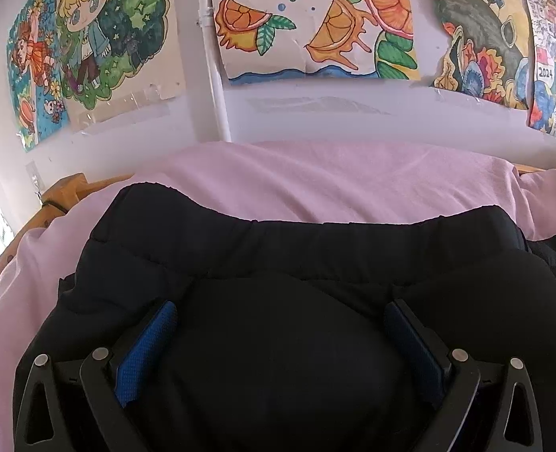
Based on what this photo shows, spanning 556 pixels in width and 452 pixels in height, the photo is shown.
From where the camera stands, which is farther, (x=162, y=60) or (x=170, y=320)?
(x=162, y=60)

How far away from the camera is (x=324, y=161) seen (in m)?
0.23

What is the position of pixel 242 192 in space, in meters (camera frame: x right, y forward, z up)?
(-0.027, 0.182, 0.025)

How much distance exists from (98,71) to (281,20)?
286mm

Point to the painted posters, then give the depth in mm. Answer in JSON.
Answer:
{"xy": [317, 21], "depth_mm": 215}

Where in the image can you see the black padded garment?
(277, 265)

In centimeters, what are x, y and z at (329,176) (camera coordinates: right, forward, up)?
(4.4, 20.6, 4.3)

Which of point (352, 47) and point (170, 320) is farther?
point (352, 47)

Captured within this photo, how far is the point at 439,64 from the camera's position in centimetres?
23.0

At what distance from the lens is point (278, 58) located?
0.25m

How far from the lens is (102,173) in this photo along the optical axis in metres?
0.36

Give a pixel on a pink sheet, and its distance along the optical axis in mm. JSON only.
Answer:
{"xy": [317, 177], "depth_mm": 204}

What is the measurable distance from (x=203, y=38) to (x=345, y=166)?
0.24 m

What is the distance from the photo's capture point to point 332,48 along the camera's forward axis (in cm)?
23.7

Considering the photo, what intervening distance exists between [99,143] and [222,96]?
243 millimetres

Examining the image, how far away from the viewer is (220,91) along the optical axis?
283 millimetres

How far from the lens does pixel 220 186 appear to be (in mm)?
187

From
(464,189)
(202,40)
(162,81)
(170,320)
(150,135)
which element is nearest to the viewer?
(170,320)

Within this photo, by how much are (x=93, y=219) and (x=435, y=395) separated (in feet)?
0.81

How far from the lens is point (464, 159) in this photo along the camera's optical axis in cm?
24.0
